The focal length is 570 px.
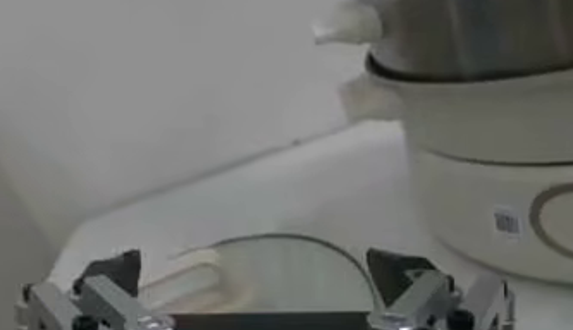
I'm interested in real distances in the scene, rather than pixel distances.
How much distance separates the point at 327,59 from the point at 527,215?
0.434 meters

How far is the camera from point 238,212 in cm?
63.7

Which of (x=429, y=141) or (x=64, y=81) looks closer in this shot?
(x=429, y=141)

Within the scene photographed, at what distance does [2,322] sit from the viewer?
852mm

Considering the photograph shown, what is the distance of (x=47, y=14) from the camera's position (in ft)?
2.267

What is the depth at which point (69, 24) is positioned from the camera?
698 millimetres

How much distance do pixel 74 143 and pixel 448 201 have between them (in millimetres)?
541

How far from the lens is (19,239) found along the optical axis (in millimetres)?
804

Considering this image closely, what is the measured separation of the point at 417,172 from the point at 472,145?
0.262 ft

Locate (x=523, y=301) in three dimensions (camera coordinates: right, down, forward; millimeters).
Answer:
(147, 84, 375)

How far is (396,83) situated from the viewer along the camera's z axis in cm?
37.5

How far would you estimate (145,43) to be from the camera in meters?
0.713

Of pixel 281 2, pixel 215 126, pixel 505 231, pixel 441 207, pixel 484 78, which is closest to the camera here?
pixel 484 78

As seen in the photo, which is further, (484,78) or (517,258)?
(517,258)

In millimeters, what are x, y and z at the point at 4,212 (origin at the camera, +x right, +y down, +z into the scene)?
(-409, 69, 786)

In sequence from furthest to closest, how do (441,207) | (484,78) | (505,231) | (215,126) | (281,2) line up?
1. (215,126)
2. (281,2)
3. (441,207)
4. (505,231)
5. (484,78)

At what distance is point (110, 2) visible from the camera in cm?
69.1

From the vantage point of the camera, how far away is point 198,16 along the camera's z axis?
0.705m

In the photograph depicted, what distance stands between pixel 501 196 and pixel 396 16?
0.125 meters

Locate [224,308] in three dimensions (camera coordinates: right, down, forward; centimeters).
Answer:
(-4.6, 10.5, 42.1)

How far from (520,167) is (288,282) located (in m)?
0.217

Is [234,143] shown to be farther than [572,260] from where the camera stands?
Yes

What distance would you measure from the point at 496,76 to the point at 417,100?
0.060 metres
